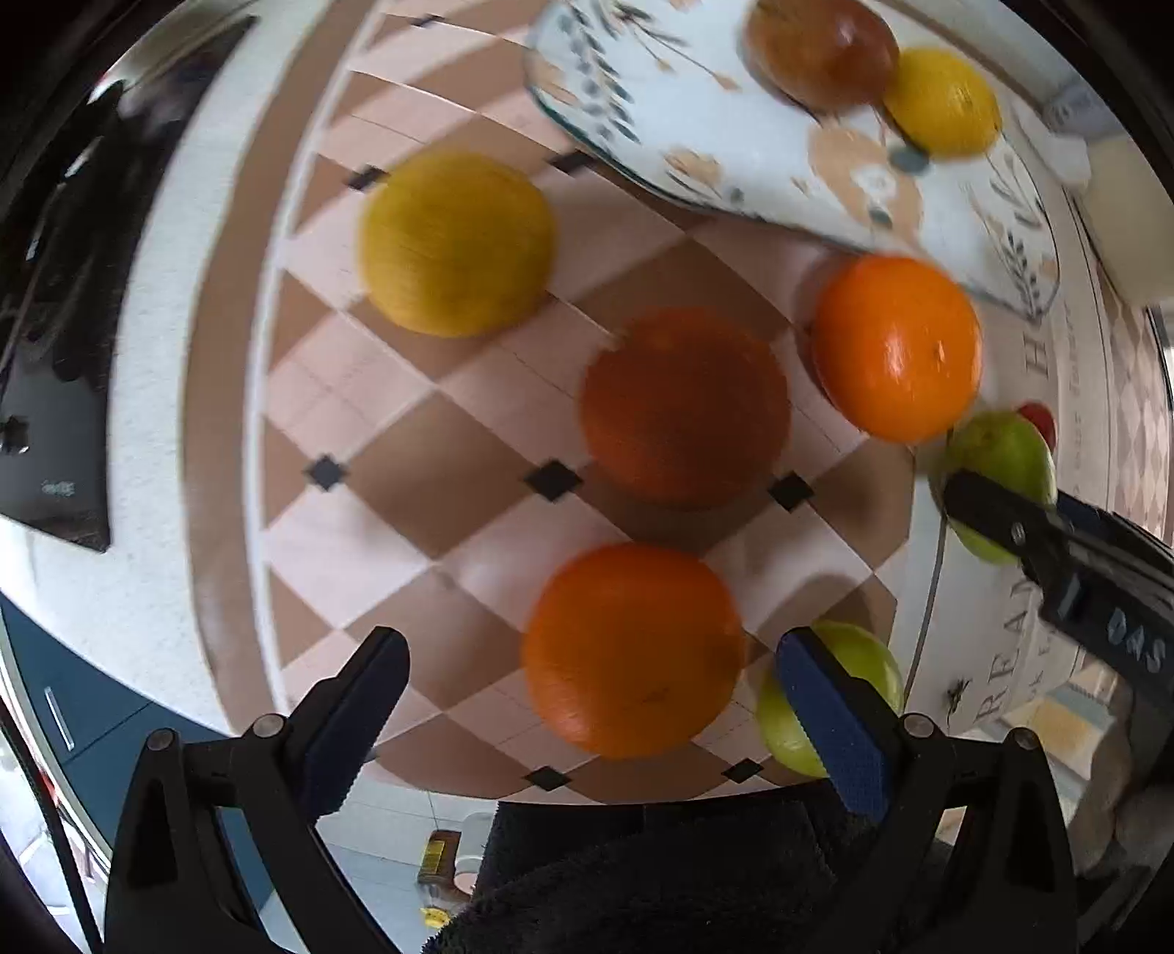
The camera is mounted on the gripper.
Two claims: the lemon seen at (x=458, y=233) is to the left of the brown fruit seen at (x=682, y=412), or the lemon is to the right of the brown fruit seen at (x=682, y=412), from the camera's view. Which direction appears in the true claim: right or left? left
Rotate the picture 90 degrees clockwise. Does the lemon end up above or below the brown fruit seen at (x=682, y=412)? above
